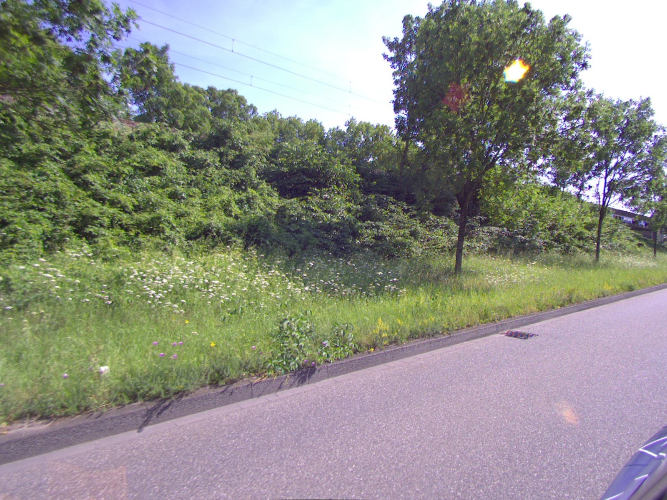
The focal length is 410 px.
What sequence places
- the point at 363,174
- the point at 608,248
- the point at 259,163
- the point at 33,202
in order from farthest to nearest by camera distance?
1. the point at 608,248
2. the point at 363,174
3. the point at 259,163
4. the point at 33,202

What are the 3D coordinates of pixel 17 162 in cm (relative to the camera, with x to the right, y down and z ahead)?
(-940, -250, 1196)

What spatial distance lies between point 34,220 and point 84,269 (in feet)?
9.43

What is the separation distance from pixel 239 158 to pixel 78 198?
276 inches

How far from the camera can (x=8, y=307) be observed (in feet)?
19.3

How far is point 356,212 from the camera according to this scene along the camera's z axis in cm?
1783

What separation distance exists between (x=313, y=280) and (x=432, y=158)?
6.96 metres

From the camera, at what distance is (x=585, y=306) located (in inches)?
405

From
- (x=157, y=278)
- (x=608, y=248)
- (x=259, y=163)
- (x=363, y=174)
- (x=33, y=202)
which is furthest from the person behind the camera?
(x=608, y=248)

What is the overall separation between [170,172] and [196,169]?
6.21 feet

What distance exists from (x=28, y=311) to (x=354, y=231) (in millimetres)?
10919

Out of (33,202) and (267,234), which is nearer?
(33,202)

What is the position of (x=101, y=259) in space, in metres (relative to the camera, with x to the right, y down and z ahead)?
(-4.86, 0.19, 8.51)

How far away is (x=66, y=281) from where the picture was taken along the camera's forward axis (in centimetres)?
675

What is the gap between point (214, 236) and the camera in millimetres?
10887

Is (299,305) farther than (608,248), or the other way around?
(608,248)

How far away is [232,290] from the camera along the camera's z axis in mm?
7656

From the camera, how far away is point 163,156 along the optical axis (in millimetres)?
13712

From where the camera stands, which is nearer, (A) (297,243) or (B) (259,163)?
(A) (297,243)

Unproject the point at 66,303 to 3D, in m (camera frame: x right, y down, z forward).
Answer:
(-3.80, 0.74, 5.77)

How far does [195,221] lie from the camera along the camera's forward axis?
35.7 feet

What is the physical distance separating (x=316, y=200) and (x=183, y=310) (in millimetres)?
11120

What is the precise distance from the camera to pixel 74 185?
1128 cm
